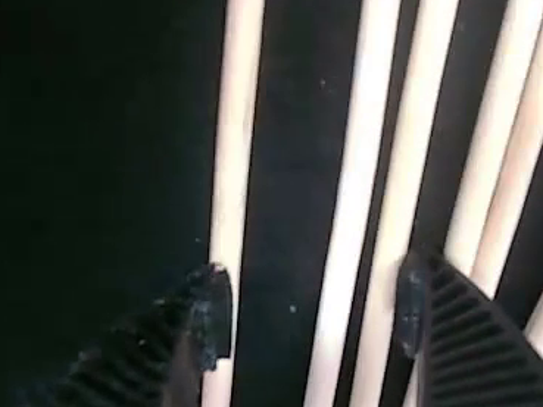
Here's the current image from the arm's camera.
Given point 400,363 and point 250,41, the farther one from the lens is point 400,363.
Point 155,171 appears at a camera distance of 4.6 inches.
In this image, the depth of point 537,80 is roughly 4.4 inches.
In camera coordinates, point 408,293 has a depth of 4.7 inches.
